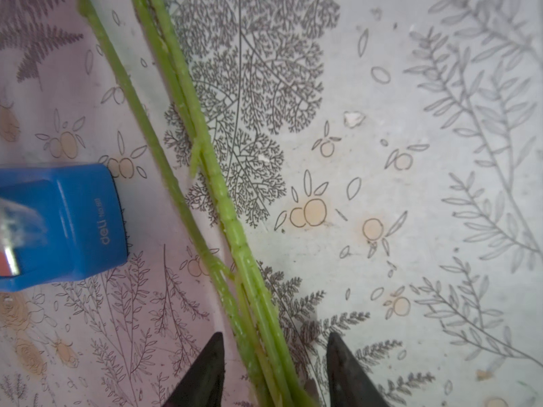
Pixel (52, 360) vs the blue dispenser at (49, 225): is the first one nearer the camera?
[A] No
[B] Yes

[A] No

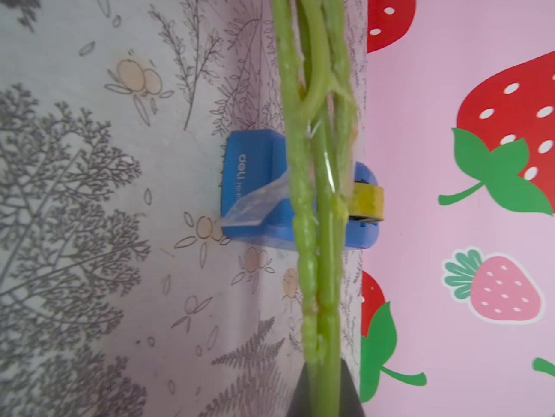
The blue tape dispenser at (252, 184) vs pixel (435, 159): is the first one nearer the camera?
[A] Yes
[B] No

[A] Yes

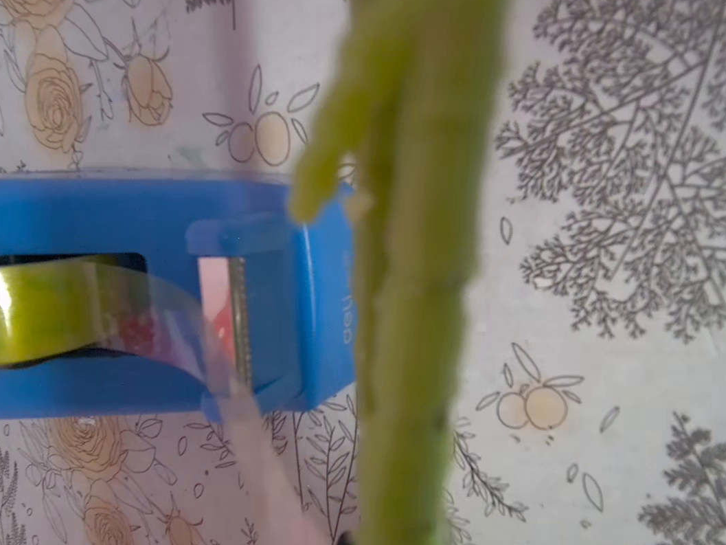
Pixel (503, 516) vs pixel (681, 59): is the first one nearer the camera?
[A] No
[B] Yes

[A] No

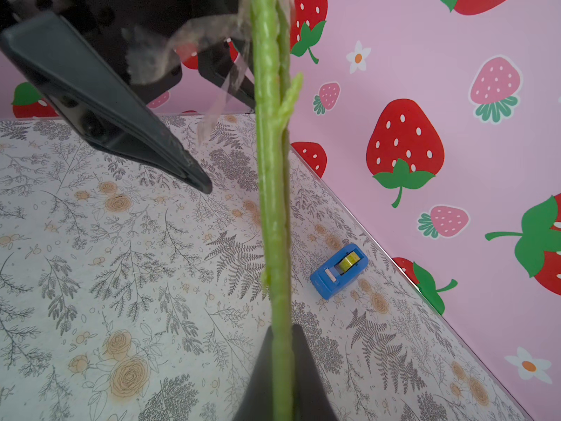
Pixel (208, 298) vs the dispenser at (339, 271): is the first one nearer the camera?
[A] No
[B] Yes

[B] Yes

